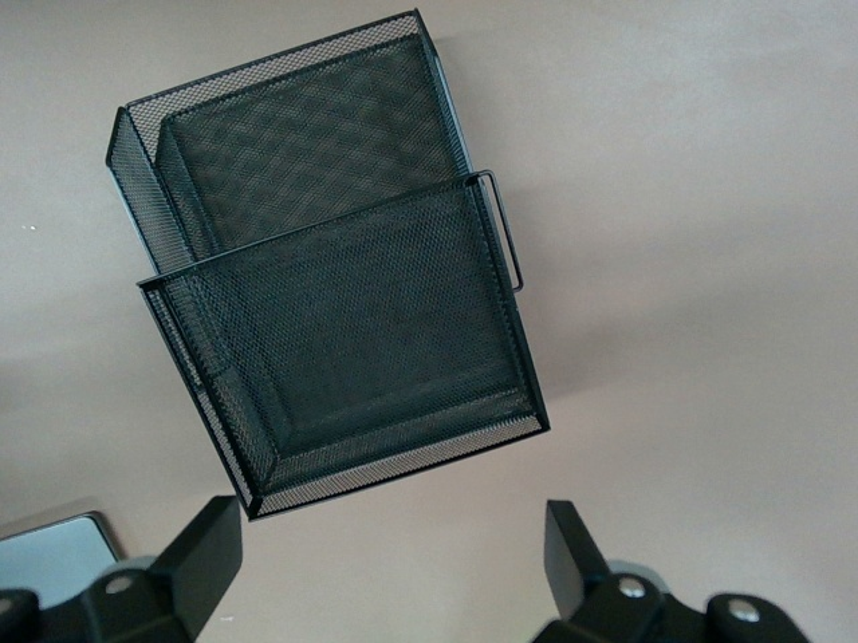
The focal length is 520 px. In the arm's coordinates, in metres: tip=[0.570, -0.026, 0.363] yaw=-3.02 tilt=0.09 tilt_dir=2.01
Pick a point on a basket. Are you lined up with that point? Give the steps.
Basket: at (337, 267)
Where the gripper would land: (406, 310)
Gap right in the image ≈ -0.067 m
Gap up in the image ≈ 0.044 m
Image right, in the arm's axes = (cos(yaw), sin(yaw)) = (cos(-3.02), sin(-3.02)) = (-0.993, -0.121)
Image up, in the arm's axes = (-sin(yaw), cos(yaw)) = (0.121, -0.993)
Move = gap right × image right + gap up × image up = -0.067 × (-0.993, -0.121) + 0.044 × (0.121, -0.993) = (0.072, -0.036) m
Goal = tip + move = (0.570, -0.026) + (0.072, -0.036) = (0.642, -0.062) m
Distance to move = √(0.072² + (-0.036)²) = 0.080 m
Lined up (within 0.02 m)? 0.080 ≥ 0.02, so no
